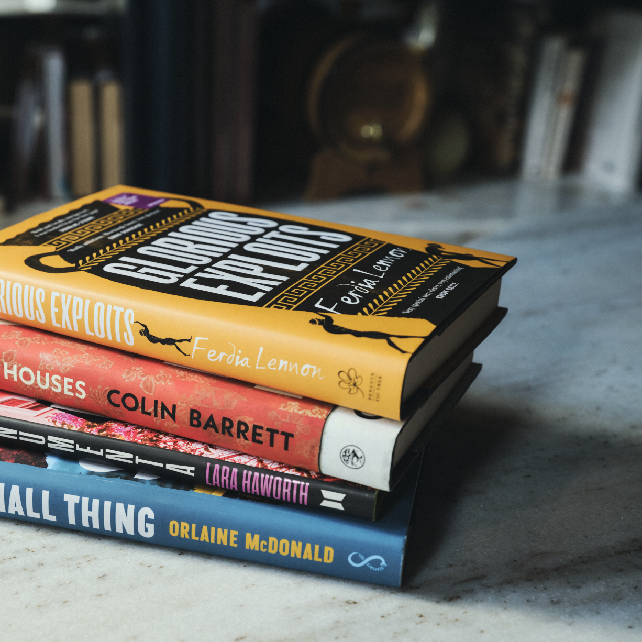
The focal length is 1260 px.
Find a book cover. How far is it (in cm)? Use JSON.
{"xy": [239, 291], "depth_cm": 53.7}
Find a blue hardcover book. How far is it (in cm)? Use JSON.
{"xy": [150, 507], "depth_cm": 52.8}
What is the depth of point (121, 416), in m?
0.548
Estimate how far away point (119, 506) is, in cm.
53.2
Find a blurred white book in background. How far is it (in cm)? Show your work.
Location: (623, 98)
Edge pixels: (610, 188), (638, 12)
Apparent size = √((638 - 610)² + (188 - 12)²) = 178 px
Real size ≈ 20.4 cm
Depth = focal length · real size / apparent size = 1260 · 20.4 / 178 = 144.4 cm
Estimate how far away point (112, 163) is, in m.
1.380
